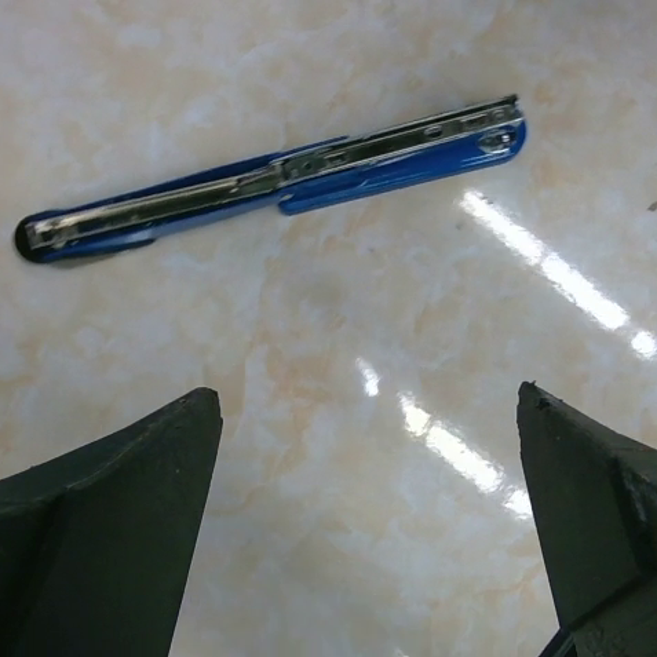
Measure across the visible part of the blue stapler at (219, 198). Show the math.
True size ≈ 28.8 cm
Edge pixels: (17, 248), (525, 125)
Size in pixels = √((525 − 17)² + (248 − 125)²) = 523 px
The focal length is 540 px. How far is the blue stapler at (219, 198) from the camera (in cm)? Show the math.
Distance from the camera = focal length × true size ÷ size in pixels = 540 × 28.8 ÷ 523 = 29.7 cm
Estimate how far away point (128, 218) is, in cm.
28.3
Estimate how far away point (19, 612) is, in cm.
6.7
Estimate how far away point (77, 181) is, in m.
0.307
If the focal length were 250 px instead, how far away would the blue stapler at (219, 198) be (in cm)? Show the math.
Distance from the camera = focal length × true size ÷ size in pixels = 250 × 28.8 ÷ 523 = 13.8 cm
